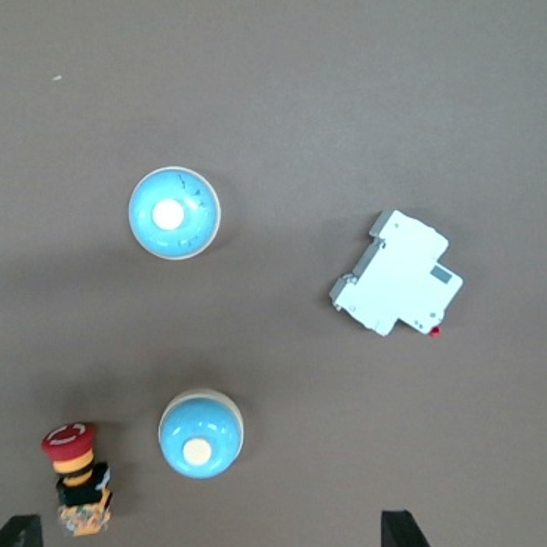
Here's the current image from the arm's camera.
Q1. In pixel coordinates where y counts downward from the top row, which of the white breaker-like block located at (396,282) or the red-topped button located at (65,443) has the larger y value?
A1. The red-topped button.

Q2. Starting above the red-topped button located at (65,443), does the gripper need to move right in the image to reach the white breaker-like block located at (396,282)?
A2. Yes.

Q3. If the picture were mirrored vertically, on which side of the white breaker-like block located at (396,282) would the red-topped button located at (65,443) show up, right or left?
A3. Left.

